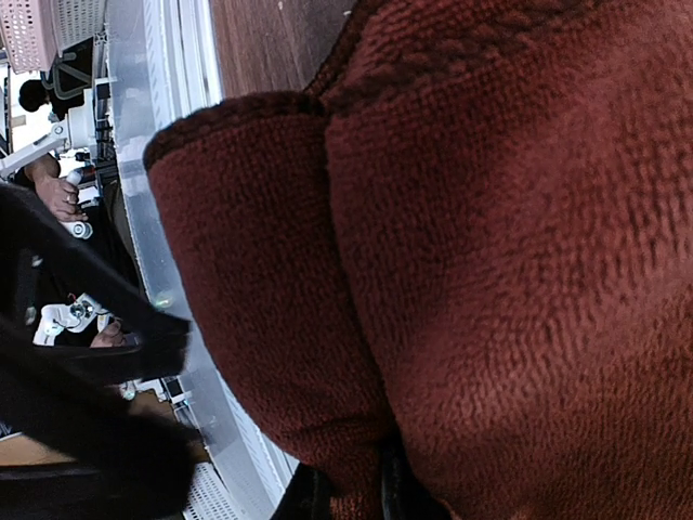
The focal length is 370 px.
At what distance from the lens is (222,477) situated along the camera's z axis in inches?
25.13

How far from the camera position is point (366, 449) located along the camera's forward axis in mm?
72

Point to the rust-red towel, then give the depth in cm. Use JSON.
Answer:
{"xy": [487, 271], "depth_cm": 5.8}

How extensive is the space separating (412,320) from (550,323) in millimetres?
25

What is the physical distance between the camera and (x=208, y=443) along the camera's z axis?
0.575 m

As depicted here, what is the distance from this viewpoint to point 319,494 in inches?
2.54

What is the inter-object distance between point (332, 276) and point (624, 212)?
5.0 cm

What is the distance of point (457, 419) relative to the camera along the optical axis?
0.062 metres

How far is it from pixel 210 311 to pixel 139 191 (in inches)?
14.94

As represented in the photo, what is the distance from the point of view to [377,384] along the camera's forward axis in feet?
0.234

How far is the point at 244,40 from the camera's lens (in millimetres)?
115

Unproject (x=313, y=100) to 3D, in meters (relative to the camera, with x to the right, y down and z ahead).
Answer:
(-0.007, -0.029, 0.062)

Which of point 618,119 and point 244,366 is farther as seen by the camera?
point 244,366

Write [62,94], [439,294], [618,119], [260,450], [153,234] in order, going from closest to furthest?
[618,119], [439,294], [260,450], [153,234], [62,94]

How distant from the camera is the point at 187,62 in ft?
0.533

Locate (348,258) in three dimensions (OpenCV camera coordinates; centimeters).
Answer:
(-0.1, 0.0, 6.6)

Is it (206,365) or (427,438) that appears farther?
(206,365)
